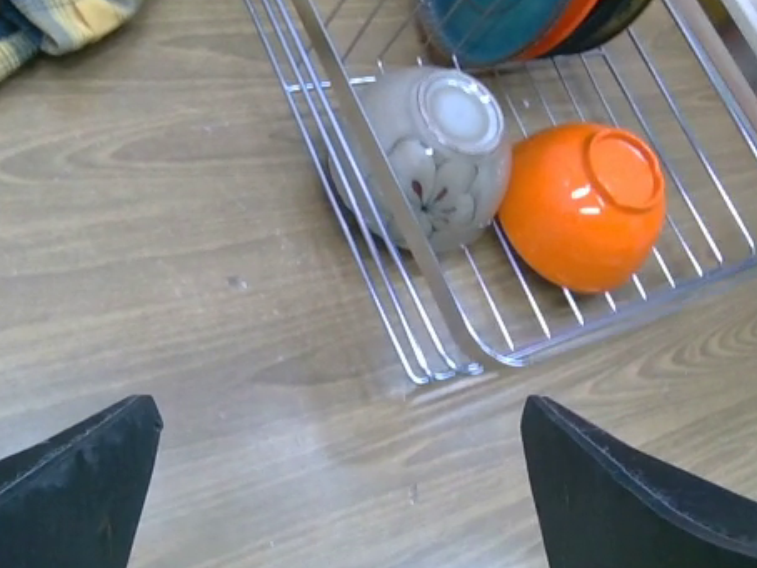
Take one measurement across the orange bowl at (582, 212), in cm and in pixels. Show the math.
Physical size ≈ 10.0 cm
Edges: (565, 285), (603, 125)
Apparent size = √((603 - 565)² + (285 - 125)²) = 164 px
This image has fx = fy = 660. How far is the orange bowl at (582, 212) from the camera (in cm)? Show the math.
Distance from the camera = focal length · physical size / apparent size = 660 · 10.0 / 164 = 40.2 cm
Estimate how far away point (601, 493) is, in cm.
10.2
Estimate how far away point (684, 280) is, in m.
0.494
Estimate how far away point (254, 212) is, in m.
0.386
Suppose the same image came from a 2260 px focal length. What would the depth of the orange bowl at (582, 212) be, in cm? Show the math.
Distance from the camera = focal length · physical size / apparent size = 2260 · 10.0 / 164 = 137.8 cm
